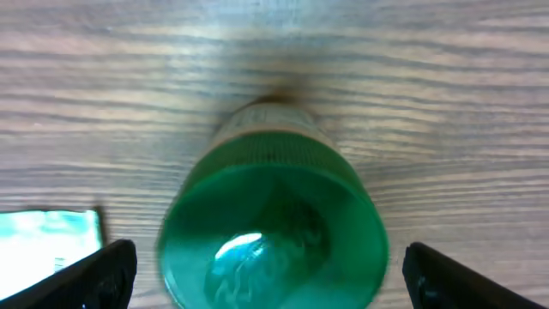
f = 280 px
Which vertical adjustment, up or down in the camera picture, aims the jaws straight at the green-capped bottle at (273, 240)? up
